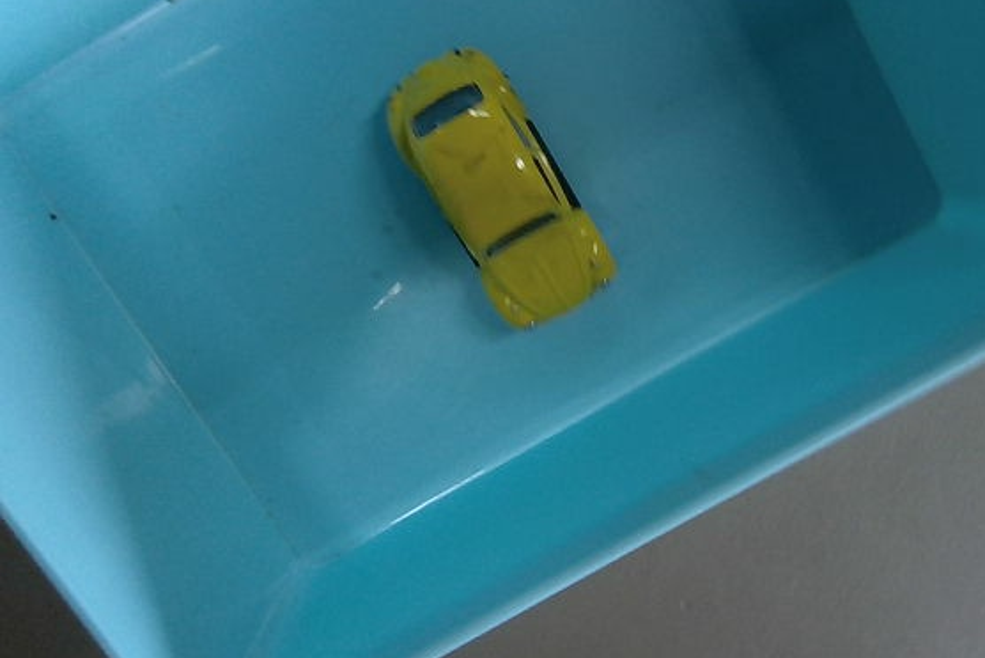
(1) Please work out how wide the toy car @ [463, 128] is.
(A) 20 millimetres (B) 10 millimetres (C) 43 millimetres (D) 92 millimetres
Solution: C
(2) Which is farther from the spot the photo was taken from, the turquoise bin @ [293, 469] or the toy car @ [463, 128]?
(A) the turquoise bin (B) the toy car
Solution: A
(3) The length of the toy car @ [463, 128] is what?
(A) 196 millimetres (B) 52 millimetres (C) 101 millimetres (D) 378 millimetres
Solution: C
(4) How far off is the turquoise bin @ [293, 469] from the toy car @ [463, 128]?
(A) 157 millimetres (B) 309 millimetres
Solution: A
